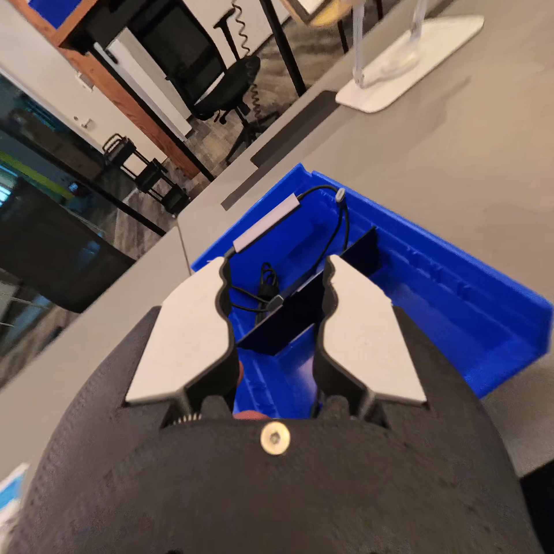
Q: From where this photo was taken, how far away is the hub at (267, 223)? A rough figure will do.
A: around 0.29 metres
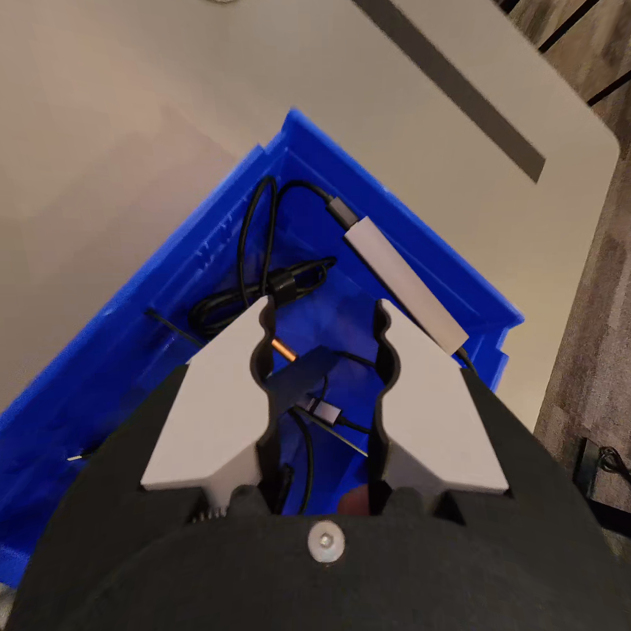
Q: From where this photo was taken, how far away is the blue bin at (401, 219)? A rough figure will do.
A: around 0.21 metres
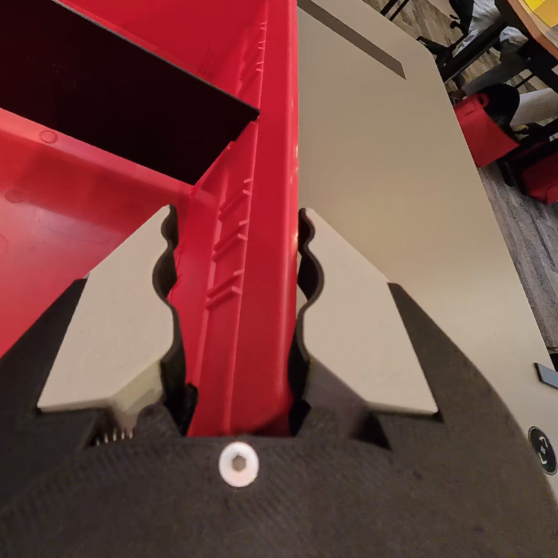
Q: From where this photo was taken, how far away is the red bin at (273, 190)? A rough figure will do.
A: around 0.13 metres
